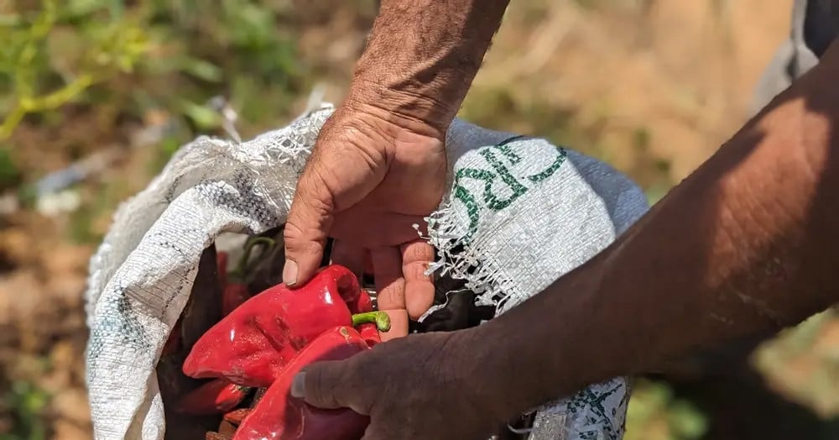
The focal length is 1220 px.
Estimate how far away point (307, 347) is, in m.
0.730
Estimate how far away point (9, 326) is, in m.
1.010
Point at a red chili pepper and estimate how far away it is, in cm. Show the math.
Position in the image: (273, 328)
Edge pixels: (188, 375), (357, 281)
Apparent span = sqrt((357 - 188)^2 + (375 - 281)^2) = 193 px
Real span: about 11.8 cm
Distance = focal length * real span / apparent span = 1220 * 11.8 / 193 = 74.6 cm
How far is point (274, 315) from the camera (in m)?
0.745
